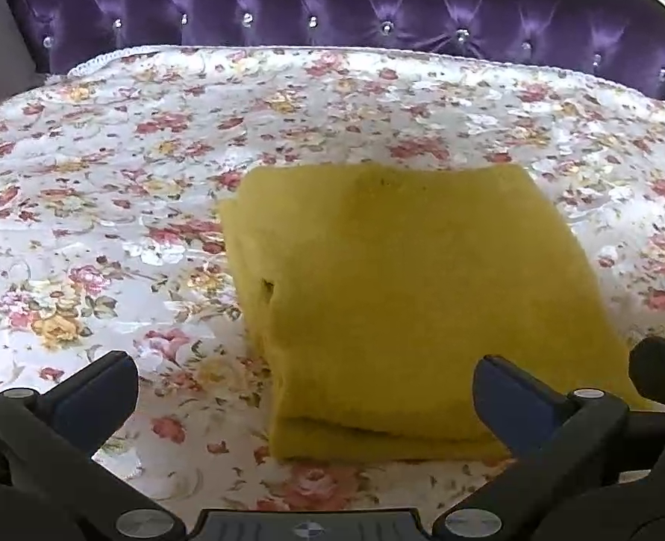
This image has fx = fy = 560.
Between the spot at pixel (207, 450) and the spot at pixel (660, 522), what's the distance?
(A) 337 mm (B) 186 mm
B
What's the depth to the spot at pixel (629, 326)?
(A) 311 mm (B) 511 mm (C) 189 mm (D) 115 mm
A
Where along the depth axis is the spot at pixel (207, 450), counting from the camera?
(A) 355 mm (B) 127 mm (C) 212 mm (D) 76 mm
C
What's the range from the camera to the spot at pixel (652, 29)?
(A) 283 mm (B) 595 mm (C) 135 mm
B
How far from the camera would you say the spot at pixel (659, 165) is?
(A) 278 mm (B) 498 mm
B
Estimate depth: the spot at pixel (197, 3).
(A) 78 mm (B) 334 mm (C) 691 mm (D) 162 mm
C
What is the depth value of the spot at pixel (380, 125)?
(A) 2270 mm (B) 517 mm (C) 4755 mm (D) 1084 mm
B
